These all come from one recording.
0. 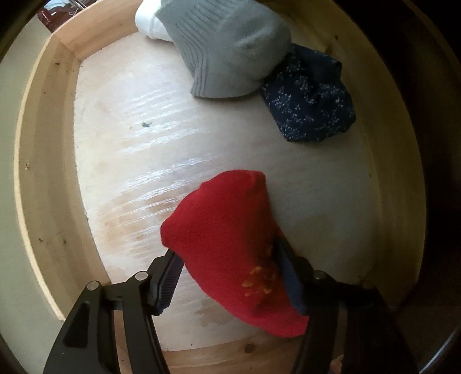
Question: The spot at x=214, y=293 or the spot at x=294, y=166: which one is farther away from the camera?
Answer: spot at x=294, y=166

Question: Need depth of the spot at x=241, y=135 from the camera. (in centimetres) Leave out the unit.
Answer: 11.5

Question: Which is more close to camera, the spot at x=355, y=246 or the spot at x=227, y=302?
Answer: spot at x=227, y=302

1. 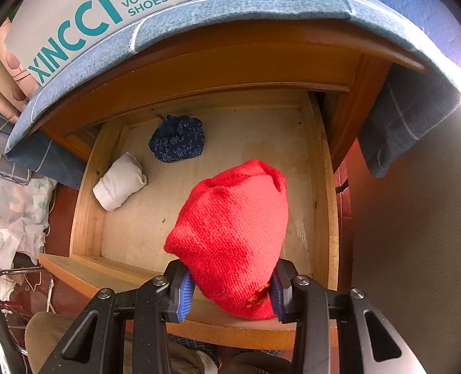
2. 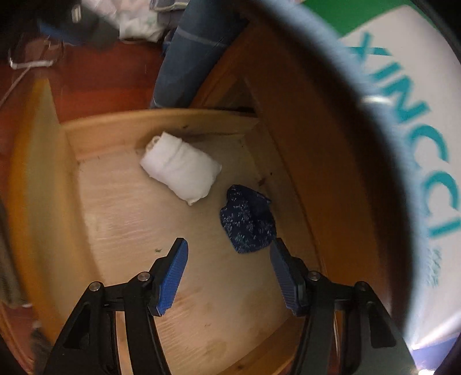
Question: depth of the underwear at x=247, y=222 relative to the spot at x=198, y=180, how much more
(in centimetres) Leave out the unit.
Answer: 3.1

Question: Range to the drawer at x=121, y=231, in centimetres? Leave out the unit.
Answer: 17.1

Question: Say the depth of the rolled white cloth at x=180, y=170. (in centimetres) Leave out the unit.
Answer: 18.9

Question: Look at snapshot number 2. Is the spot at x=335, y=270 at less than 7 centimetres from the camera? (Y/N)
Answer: N

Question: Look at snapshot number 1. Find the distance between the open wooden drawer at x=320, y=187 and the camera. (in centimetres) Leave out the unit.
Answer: 19.4

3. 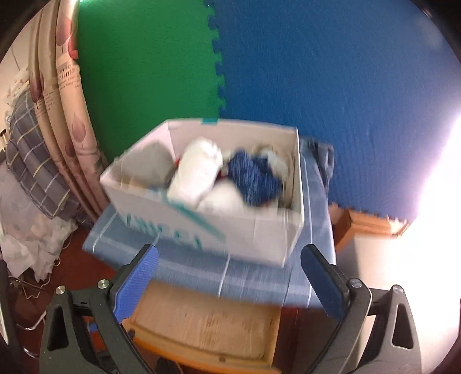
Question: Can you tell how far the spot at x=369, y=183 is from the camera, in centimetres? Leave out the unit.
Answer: 49.9

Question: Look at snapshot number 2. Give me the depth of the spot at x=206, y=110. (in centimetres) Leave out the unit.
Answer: 20.4

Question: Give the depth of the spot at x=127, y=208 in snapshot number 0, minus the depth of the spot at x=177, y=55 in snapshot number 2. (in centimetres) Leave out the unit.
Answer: -4.9

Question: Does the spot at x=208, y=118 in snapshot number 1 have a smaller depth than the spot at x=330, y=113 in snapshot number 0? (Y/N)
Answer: N

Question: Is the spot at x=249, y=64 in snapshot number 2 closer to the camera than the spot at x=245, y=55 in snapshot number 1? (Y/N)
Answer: N

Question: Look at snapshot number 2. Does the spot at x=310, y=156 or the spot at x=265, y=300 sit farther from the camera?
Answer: spot at x=265, y=300

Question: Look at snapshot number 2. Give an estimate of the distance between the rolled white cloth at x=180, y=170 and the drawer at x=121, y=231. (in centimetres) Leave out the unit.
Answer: 9.8

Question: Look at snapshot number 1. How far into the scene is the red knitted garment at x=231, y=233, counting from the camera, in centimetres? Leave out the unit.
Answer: 7.7

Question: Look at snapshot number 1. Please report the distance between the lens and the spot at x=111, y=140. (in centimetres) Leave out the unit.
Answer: 30.8

